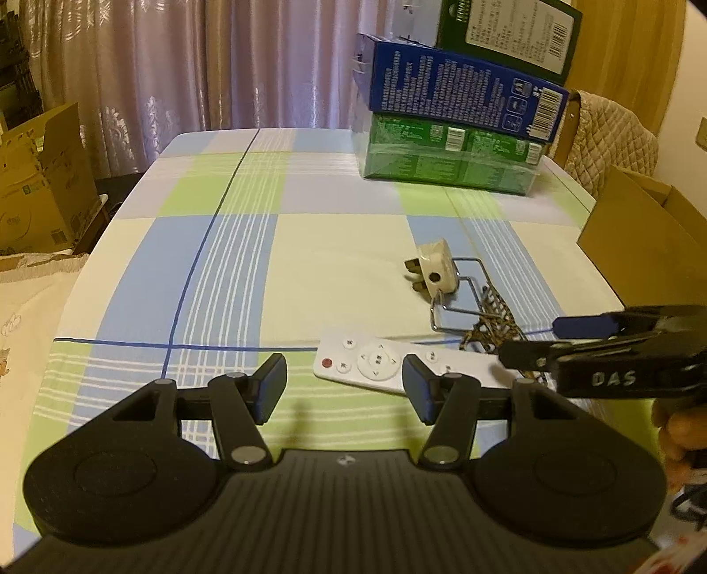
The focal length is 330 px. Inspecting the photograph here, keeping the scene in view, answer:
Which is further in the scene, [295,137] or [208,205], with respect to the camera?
[295,137]

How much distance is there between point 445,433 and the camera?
0.069m

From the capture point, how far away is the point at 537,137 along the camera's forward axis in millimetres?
377

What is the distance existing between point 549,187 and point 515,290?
1.055ft

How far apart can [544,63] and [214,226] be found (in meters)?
0.457

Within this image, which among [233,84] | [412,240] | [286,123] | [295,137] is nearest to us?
[412,240]

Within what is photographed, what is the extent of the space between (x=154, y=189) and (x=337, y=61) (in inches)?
41.80

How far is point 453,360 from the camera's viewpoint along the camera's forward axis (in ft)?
0.731

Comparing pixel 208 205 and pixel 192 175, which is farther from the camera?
pixel 192 175

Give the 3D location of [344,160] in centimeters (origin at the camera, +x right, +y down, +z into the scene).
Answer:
(-0.3, -17.5, 46.0)

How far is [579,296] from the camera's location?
304mm

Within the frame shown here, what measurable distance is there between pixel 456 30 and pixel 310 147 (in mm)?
283

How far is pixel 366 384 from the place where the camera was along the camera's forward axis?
21.4 cm

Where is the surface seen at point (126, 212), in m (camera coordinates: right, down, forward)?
(-0.270, -0.084, 0.335)

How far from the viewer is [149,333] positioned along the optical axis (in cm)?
22.9

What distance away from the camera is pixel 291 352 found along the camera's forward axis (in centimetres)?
23.5

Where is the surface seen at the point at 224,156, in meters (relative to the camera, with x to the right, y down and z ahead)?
(-0.182, -0.186, 0.447)

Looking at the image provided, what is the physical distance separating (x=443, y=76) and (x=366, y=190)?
17.5 centimetres

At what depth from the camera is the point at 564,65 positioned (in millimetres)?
297

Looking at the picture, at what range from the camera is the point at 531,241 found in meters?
0.366

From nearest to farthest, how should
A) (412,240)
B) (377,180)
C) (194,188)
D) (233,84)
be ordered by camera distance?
1. (412,240)
2. (194,188)
3. (377,180)
4. (233,84)

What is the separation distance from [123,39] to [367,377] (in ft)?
4.980

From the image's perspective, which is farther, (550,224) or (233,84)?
(233,84)
